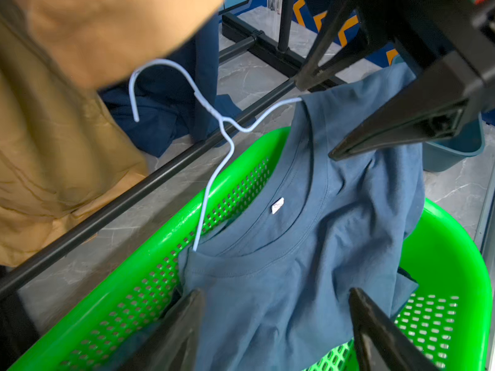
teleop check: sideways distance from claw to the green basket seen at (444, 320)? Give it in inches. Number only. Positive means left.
-6.0

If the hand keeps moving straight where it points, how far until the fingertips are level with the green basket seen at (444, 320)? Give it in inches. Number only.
2.1

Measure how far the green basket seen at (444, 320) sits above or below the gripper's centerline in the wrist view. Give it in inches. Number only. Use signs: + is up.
-4.1

